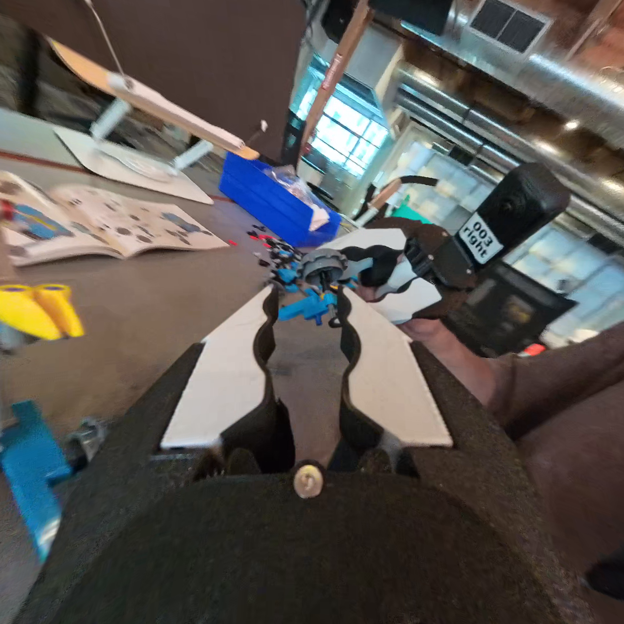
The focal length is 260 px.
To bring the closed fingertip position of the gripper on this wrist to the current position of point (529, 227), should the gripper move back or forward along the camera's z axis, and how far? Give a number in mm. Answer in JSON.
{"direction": "forward", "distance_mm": 37}

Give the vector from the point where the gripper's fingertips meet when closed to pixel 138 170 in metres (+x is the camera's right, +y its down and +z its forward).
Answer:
(-0.315, -0.243, 0.322)

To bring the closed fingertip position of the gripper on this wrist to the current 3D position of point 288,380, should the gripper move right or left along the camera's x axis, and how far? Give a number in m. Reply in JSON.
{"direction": "left", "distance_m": 0.025}

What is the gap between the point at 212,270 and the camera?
36.3 cm

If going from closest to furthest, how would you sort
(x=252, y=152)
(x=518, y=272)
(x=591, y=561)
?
(x=591, y=561) → (x=252, y=152) → (x=518, y=272)

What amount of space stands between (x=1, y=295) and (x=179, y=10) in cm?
51.7

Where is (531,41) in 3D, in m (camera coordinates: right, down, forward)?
(2.022, -2.493, 2.415)

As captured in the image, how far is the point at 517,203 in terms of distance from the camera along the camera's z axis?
0.19 meters

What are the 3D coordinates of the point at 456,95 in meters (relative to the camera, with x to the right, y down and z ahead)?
(2.352, -3.539, 4.271)

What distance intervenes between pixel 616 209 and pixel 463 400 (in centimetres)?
603.0

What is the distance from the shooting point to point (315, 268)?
187 millimetres

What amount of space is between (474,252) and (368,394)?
23.0 centimetres

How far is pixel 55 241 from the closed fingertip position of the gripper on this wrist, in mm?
241

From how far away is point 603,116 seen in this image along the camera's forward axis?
2586mm

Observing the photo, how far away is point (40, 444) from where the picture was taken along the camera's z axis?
0.406ft

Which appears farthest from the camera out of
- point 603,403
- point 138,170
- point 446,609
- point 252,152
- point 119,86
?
point 252,152

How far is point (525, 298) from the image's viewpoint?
4.131ft

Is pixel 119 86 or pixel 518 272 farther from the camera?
pixel 518 272

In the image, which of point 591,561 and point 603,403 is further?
point 603,403

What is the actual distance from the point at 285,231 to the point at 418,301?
1.601ft

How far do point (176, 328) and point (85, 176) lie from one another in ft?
1.02

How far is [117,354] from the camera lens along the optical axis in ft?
0.65

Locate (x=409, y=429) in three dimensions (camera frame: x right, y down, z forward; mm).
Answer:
(24, 29, 65)

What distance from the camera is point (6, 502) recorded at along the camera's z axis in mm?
118

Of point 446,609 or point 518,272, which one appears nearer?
point 446,609

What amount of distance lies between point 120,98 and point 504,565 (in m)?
0.54

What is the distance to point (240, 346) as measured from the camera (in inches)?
3.59
